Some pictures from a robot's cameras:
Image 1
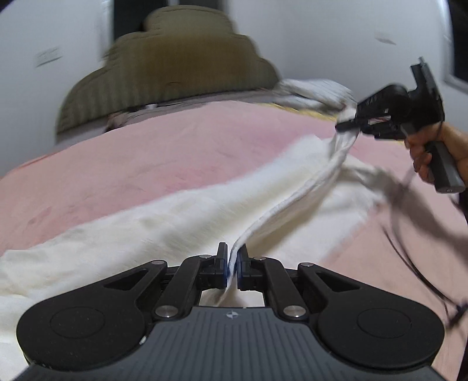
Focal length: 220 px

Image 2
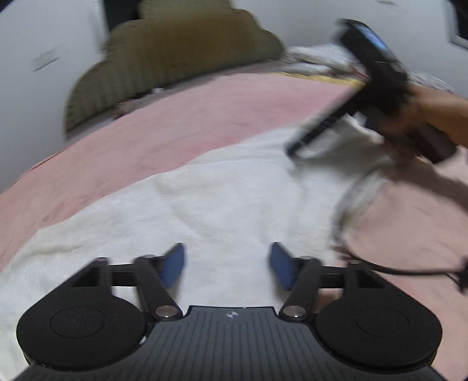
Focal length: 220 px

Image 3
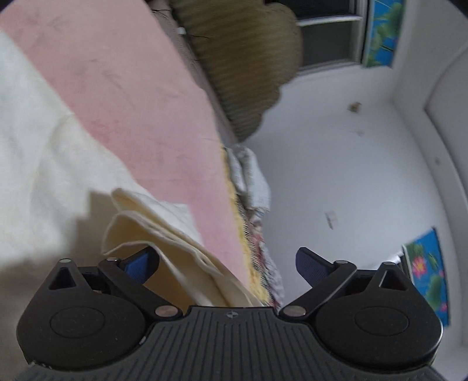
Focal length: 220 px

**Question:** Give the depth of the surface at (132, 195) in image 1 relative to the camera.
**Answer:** Close to 28.3 cm.

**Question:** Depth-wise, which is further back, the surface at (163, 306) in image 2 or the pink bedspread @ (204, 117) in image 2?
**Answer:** It's the pink bedspread @ (204, 117) in image 2.

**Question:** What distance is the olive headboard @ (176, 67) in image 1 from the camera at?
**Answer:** Roughly 138.7 cm from the viewpoint.

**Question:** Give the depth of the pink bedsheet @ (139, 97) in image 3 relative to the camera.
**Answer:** It's 30.2 cm away.

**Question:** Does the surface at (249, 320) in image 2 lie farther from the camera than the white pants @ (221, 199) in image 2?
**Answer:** No

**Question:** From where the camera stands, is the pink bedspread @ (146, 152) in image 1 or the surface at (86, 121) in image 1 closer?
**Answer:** Going with the pink bedspread @ (146, 152) in image 1.

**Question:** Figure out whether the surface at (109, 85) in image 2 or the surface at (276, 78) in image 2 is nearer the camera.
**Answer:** The surface at (276, 78) in image 2.

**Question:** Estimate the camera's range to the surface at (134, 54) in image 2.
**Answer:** Its depth is about 113.2 cm.

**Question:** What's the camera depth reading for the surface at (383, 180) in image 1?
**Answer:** Looks like 29.7 cm.

